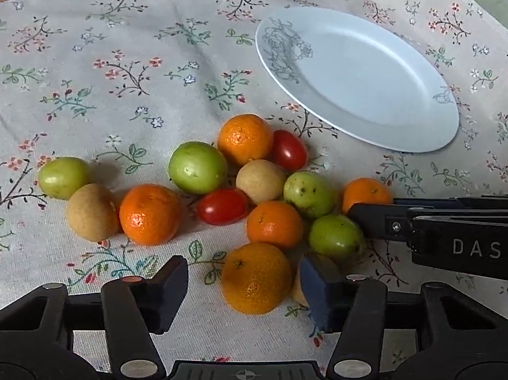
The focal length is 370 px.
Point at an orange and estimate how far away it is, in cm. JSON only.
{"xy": [255, 273], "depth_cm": 16.0}
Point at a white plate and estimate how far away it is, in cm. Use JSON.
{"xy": [355, 75], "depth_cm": 31.7}
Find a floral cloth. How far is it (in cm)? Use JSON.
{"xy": [111, 72], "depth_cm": 25.8}
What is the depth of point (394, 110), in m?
0.30
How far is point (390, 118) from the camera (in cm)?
28.8
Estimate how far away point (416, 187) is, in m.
0.25
